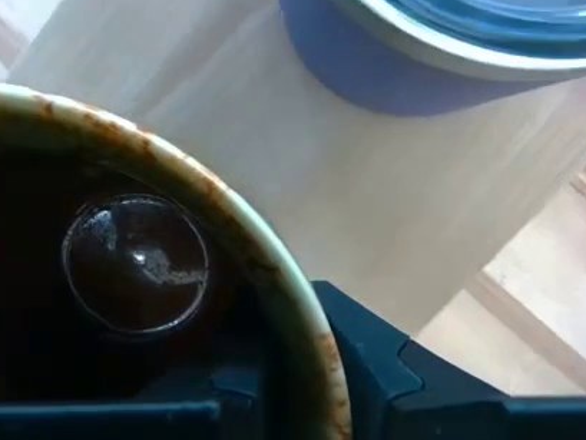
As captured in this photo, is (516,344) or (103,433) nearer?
(103,433)

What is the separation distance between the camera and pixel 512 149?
184 mm

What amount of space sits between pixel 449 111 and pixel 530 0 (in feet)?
0.174

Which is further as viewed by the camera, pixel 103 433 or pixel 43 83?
pixel 43 83

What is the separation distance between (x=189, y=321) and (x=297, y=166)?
72 mm

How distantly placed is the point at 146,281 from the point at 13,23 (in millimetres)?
274

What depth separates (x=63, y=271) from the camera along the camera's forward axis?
15.4 cm

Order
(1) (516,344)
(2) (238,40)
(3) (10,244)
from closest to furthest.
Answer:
1. (3) (10,244)
2. (2) (238,40)
3. (1) (516,344)

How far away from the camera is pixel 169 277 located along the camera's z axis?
15.8 centimetres

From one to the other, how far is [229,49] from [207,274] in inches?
3.47

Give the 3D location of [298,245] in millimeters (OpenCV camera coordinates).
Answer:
(2, 10, 187)

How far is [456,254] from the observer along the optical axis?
18.8 centimetres

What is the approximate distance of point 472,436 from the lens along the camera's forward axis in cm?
4.6

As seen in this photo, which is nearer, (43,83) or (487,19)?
(487,19)

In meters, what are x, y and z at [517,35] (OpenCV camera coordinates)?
(0.040, -0.033, 0.086)

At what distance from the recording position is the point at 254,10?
17.8cm

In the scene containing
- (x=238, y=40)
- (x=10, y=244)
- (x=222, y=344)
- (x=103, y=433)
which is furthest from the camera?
(x=238, y=40)

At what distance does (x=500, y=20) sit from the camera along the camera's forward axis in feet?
0.281

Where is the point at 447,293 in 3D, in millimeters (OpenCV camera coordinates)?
(61, 29, 189)

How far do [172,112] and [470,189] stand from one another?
0.120m

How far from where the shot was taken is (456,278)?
0.189 meters

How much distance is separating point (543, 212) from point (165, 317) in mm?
281

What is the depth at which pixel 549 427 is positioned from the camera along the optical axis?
3.7 cm
